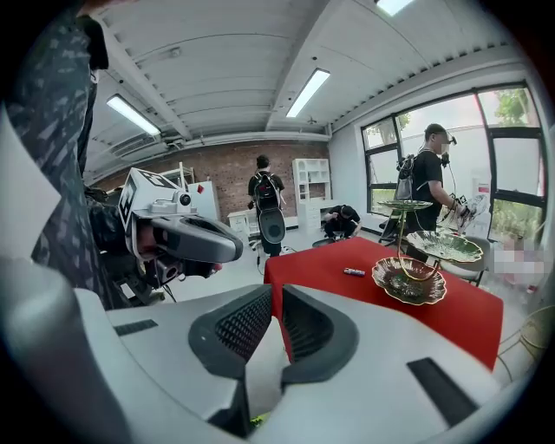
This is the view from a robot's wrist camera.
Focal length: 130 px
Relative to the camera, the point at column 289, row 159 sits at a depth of 11 ft.
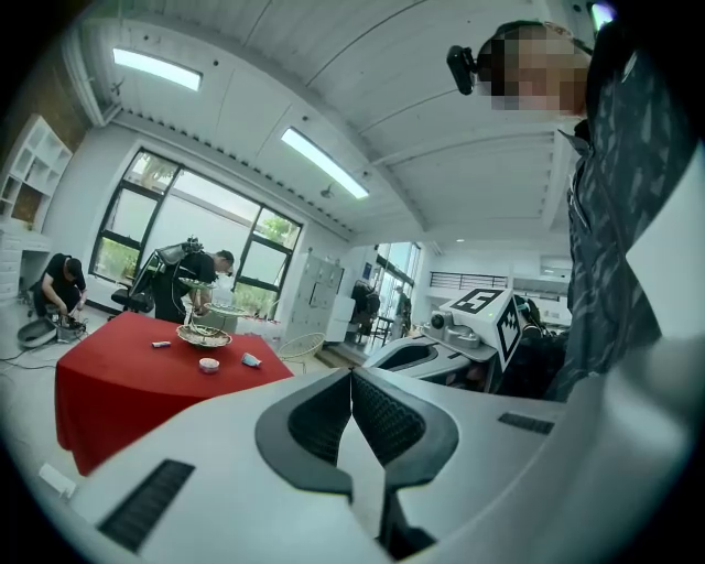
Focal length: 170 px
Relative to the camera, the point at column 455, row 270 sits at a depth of 16 ft.
